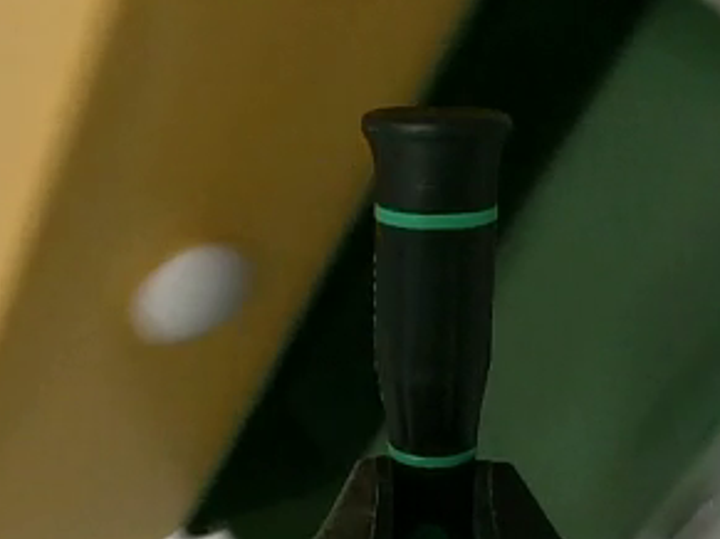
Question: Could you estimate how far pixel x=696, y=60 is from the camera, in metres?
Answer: 0.279 metres.

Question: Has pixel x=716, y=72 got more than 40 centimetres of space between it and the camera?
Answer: No.

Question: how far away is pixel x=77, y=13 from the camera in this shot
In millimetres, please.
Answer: 146 millimetres.

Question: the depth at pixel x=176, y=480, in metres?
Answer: 0.239 metres.

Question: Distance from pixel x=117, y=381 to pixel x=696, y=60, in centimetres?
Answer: 18.6 centimetres.

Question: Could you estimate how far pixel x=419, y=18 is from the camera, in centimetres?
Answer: 18.2 centimetres.

